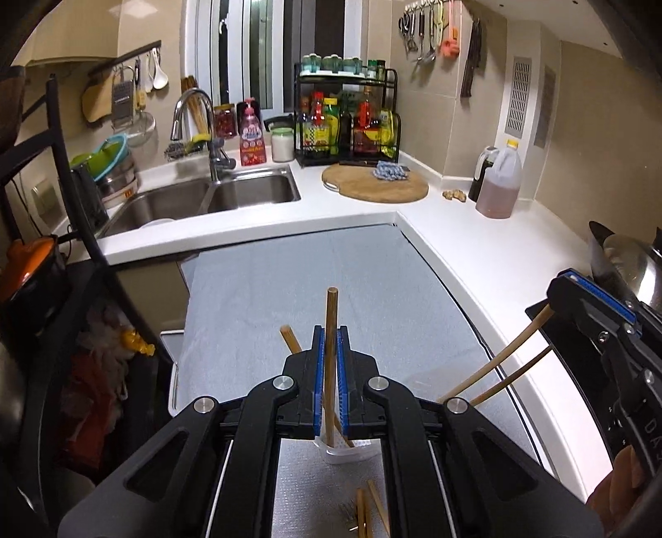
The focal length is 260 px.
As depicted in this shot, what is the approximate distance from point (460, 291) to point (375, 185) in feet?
1.399

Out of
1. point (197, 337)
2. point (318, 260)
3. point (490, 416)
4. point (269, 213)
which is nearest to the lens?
point (490, 416)

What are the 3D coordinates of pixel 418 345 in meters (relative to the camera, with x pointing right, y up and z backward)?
(0.143, -0.124, -0.383)

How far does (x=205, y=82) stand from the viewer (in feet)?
2.602

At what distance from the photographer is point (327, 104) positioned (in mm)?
817

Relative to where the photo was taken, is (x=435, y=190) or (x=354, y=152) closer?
(x=435, y=190)

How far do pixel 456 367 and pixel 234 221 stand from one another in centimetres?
56.2

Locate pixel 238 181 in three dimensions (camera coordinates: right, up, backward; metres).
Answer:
(-0.341, 0.322, -0.854)

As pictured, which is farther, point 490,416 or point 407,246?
point 407,246

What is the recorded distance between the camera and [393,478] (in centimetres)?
4.3

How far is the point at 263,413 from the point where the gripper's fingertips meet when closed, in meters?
0.071

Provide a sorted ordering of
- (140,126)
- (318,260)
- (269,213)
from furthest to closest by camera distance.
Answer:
(140,126)
(269,213)
(318,260)

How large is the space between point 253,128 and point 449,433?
3.407ft

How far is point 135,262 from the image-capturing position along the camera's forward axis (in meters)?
0.527

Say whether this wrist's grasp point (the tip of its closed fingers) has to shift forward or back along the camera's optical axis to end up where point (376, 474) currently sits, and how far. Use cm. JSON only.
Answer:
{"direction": "forward", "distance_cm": 10.3}

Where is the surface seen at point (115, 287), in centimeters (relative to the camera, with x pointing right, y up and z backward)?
(-60.9, -5.3, -52.5)

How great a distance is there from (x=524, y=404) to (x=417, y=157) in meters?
0.845

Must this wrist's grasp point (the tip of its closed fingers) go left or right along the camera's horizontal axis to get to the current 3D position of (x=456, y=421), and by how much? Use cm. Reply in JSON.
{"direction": "right", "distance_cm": 3.5}

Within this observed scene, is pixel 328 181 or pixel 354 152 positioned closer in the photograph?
pixel 328 181

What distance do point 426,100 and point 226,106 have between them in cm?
76.7

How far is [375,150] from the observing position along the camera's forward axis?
91.8 centimetres

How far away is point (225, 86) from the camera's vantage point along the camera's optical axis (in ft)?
2.723

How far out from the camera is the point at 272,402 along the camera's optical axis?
2.68 inches

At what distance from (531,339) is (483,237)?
31.3cm

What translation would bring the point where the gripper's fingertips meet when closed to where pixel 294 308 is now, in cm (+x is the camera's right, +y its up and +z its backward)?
(-6.4, -3.5, -31.1)

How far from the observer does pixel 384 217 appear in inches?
25.19

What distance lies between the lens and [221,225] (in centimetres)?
56.9
